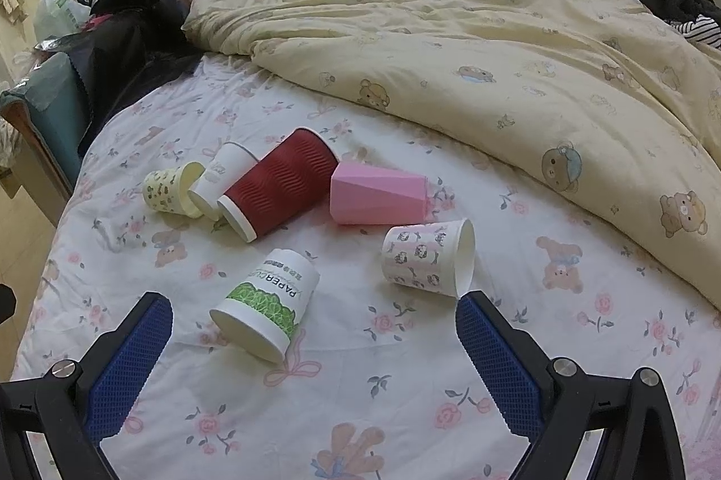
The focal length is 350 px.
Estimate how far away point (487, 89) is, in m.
0.383
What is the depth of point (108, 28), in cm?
70.6
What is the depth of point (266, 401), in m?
0.249
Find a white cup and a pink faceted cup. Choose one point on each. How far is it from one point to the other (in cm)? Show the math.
White cup: at (220, 179), depth: about 39.1 cm
Pink faceted cup: at (375, 196), depth: about 34.3 cm
Gap in the image plane: about 17.0 cm
Depth gap = 39.1 - 34.3 = 4.8 cm
Straight-line distance = sqrt(gap in the image plane^2 + depth gap^2) = sqrt(17.0^2 + 4.8^2) = 17.7 cm
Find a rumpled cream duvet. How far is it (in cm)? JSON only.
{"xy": [497, 57], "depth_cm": 45.3}
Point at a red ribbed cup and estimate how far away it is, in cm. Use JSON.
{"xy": [279, 183], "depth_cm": 36.7}
